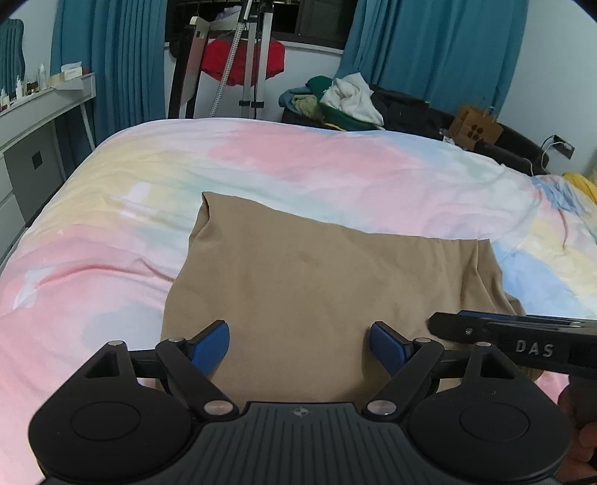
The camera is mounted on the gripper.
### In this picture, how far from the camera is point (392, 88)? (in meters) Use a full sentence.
Looking through the camera, point (392, 88) is about 1.481 m away.

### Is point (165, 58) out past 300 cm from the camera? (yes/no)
No

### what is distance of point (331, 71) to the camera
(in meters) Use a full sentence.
Point (331, 71) has a depth from the camera of 1.424 m.

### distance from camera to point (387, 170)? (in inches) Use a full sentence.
The depth of point (387, 170) is 19.1 in.

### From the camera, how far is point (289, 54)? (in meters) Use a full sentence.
From the viewpoint of this photo, point (289, 54) is 1.318 m away.

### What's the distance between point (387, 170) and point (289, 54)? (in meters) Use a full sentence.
Point (289, 54) lies at a distance from point (387, 170) of about 1.343 m.

